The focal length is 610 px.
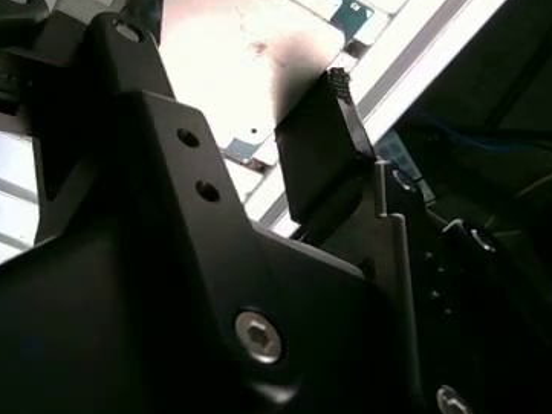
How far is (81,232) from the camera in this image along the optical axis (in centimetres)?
7.7

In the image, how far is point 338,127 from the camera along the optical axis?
14.5cm

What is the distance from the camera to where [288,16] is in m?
0.142

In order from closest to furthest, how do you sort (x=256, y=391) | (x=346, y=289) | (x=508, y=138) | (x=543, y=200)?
(x=256, y=391), (x=346, y=289), (x=508, y=138), (x=543, y=200)

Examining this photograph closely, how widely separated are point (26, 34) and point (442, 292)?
8.1 centimetres

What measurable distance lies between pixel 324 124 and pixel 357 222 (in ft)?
0.114

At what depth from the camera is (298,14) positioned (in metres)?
0.142

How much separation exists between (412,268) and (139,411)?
5.3 cm

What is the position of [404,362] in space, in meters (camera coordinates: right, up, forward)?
(0.016, -0.020, 0.084)

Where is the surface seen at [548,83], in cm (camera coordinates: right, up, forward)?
(53.2, 24.6, 126.2)

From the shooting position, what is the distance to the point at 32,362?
0.196 feet

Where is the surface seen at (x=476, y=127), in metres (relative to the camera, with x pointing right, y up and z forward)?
(0.414, 0.168, 1.327)

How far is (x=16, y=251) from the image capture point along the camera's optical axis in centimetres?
34.7

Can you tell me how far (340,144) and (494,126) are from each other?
49.44 inches

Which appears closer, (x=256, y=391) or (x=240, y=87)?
(x=256, y=391)

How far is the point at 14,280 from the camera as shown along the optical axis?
2.57 inches

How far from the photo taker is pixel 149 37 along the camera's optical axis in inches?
4.34

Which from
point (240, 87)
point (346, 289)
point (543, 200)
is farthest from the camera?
point (543, 200)

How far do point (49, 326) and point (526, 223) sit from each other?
152.1cm

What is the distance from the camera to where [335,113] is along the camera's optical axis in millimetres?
148

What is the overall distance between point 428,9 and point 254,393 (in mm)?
239

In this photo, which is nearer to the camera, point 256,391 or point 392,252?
point 256,391

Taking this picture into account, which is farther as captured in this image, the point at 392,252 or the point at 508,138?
the point at 508,138
